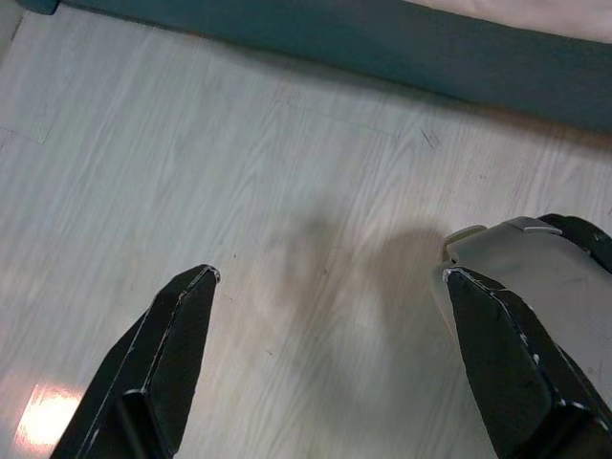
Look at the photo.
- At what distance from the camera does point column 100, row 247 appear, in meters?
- 0.545m
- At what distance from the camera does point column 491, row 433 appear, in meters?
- 0.085m
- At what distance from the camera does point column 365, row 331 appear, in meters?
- 0.439m
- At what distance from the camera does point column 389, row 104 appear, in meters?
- 0.486m
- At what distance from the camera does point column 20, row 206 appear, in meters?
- 0.596m
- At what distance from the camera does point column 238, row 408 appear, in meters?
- 0.458m
